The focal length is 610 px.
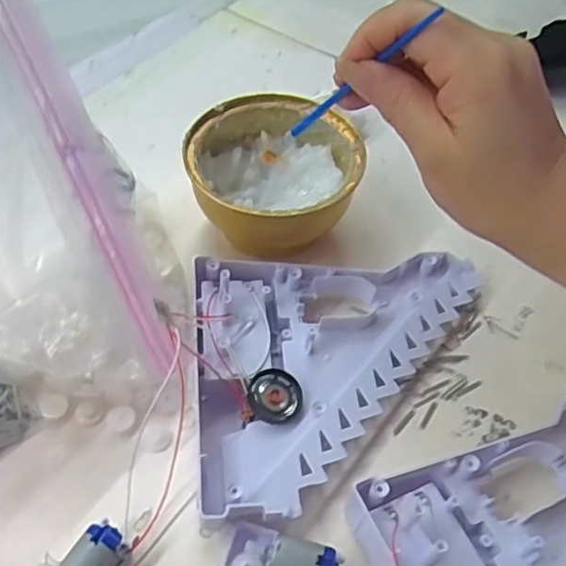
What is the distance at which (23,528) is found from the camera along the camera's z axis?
0.870ft

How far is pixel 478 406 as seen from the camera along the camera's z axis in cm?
31.2

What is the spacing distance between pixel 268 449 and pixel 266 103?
208mm

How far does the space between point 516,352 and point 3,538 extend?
268 mm

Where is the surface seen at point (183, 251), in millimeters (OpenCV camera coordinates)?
(-60, -19, 367)

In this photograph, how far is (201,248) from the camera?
1.217 feet

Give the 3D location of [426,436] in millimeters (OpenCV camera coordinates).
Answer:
(71, 76, 300)

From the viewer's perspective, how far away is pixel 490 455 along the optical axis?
275 mm

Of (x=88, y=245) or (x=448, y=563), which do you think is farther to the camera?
(x=88, y=245)

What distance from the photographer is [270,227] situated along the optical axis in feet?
1.056

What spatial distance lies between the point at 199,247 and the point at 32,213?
4.64 inches

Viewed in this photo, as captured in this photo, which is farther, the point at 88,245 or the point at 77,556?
the point at 88,245

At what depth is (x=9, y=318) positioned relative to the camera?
0.915 feet

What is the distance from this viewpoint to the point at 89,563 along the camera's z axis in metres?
0.241

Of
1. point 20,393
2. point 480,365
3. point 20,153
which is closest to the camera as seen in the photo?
point 20,153

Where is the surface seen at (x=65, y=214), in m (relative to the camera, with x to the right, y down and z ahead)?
(-0.097, -0.030, 0.273)

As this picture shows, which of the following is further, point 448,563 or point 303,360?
point 303,360

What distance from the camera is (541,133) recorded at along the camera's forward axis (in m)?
0.242

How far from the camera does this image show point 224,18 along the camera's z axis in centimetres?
52.8

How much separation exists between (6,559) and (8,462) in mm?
44

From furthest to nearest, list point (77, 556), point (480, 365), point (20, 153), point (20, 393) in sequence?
1. point (480, 365)
2. point (20, 393)
3. point (20, 153)
4. point (77, 556)

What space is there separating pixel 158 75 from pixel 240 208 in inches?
8.45

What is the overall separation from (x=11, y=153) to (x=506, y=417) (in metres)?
0.265
